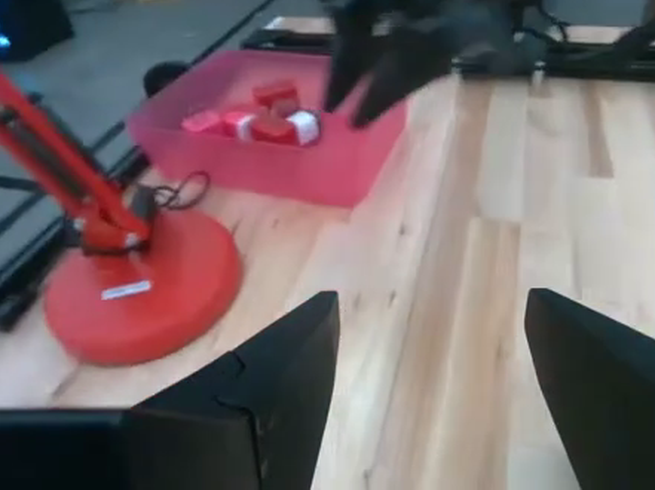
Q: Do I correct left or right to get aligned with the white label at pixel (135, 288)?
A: The white label at pixel (135, 288)? left.
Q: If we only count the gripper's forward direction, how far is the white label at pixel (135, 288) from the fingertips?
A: Something like 9.2 in.
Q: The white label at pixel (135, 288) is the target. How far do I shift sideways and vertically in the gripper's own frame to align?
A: You'd move 8.3 in to the left and 4.5 in down.
